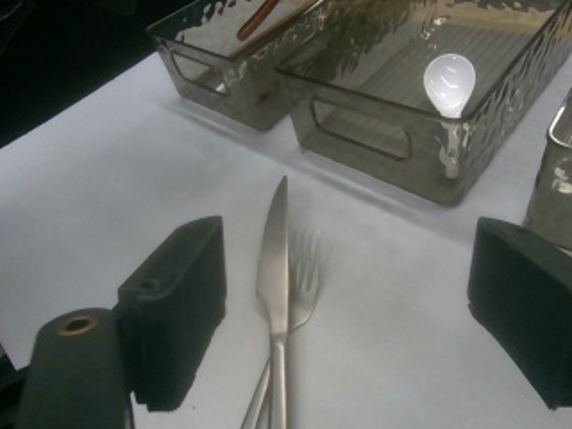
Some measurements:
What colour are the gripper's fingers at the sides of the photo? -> The gripper's fingers are black.
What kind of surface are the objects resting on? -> A plain white surface
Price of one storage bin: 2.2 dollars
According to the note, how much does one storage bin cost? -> 2.2 dollars
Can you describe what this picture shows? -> A knife lies across a fork between two gripper fingers, with translucent bins behind them, one of which holds a white spoon.
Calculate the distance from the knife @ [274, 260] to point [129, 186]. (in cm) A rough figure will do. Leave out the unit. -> 19
